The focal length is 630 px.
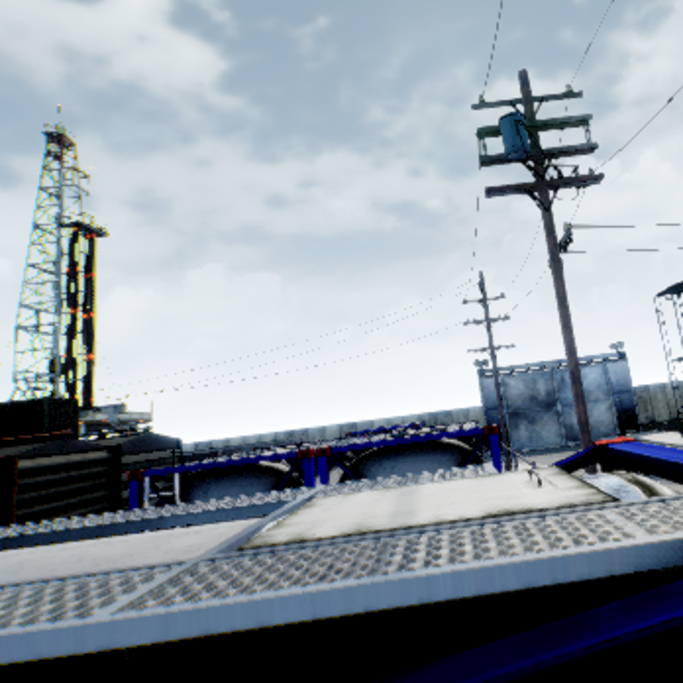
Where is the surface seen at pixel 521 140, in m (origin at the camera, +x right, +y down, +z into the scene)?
(3.39, -3.78, 11.02)

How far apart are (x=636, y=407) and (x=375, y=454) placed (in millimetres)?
41463

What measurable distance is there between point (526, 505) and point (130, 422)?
223ft

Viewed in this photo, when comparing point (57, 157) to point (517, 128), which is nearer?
point (517, 128)

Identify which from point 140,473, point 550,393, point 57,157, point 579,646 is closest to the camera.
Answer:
point 579,646

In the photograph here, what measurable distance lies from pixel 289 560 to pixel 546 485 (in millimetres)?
1200

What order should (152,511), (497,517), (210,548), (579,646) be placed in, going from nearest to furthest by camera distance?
(579,646) → (497,517) → (210,548) → (152,511)

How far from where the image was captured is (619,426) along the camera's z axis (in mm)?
46008

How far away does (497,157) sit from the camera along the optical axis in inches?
464

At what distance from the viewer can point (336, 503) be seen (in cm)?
312

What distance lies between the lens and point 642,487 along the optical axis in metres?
2.34

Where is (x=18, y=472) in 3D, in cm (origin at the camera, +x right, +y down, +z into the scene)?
(-537, 209, 1226)

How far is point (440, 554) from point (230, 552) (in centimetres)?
94

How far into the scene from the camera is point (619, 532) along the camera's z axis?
1.62 m

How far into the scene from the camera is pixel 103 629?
1.59 m

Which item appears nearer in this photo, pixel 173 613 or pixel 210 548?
pixel 173 613

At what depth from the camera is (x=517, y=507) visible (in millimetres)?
2214

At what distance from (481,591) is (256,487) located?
9.81m

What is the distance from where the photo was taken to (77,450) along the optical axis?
14.3 meters

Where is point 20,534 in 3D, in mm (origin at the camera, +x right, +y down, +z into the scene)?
(-1633, 971, 3812)

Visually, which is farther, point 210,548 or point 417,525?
point 210,548

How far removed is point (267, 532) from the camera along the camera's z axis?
2518 mm

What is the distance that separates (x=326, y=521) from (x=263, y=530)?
27cm
